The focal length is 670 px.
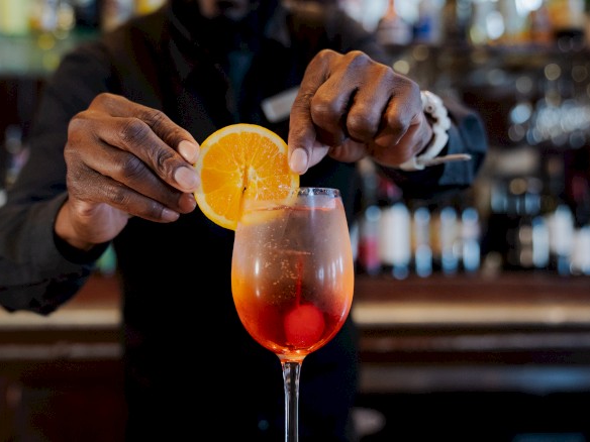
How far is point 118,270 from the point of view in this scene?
139 cm

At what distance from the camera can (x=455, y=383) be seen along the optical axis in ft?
6.93

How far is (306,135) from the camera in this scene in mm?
824

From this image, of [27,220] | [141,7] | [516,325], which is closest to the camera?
[27,220]

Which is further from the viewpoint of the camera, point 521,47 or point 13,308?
point 521,47

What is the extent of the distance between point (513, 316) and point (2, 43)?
6.77 ft

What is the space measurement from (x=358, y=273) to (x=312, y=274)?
1.77 meters

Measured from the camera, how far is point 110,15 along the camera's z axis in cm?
246

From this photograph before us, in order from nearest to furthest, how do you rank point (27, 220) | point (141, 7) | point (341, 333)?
point (27, 220) < point (341, 333) < point (141, 7)

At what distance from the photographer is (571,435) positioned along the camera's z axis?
205 centimetres

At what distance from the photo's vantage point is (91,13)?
8.24 feet

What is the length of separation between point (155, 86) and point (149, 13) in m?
0.24

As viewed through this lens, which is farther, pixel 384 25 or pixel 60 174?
pixel 384 25

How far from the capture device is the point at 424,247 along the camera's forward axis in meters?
2.63

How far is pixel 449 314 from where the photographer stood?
2.25 metres

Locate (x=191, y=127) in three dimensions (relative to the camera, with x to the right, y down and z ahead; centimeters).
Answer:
(-19, -17, 122)

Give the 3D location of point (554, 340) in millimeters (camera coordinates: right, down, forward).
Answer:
(803, 372, 2114)

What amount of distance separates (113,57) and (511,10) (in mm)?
1896

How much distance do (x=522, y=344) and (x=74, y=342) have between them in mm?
1373

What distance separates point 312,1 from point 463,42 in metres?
0.58

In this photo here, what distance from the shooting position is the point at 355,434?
1350mm

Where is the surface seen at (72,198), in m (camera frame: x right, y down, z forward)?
(-0.30, -0.03, 0.90)

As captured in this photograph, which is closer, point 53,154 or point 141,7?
point 53,154
